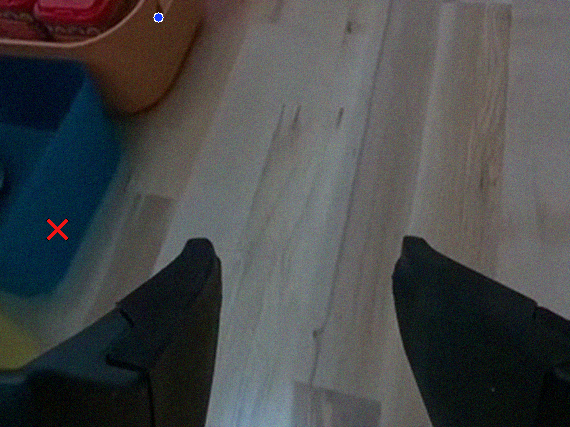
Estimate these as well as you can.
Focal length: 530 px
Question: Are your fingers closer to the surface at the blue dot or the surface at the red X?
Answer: Go with the surface at the red X.

